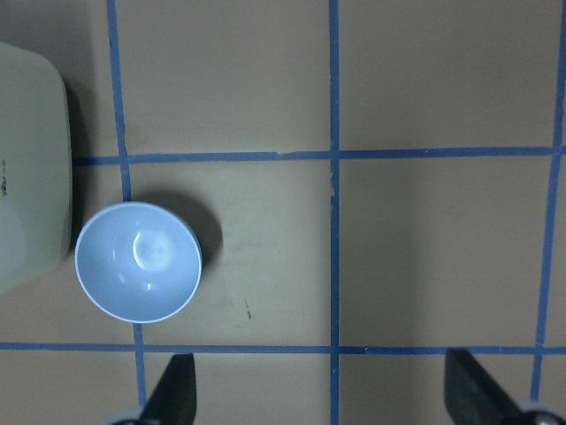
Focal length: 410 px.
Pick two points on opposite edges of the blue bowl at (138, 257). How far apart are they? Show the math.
Real size ≈ 13.3 cm
Edges: (75, 262), (201, 262)
Size in pixels = 201 - 75 = 126 px
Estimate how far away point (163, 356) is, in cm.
51.7
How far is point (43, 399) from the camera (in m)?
0.533
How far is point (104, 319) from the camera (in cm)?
51.2
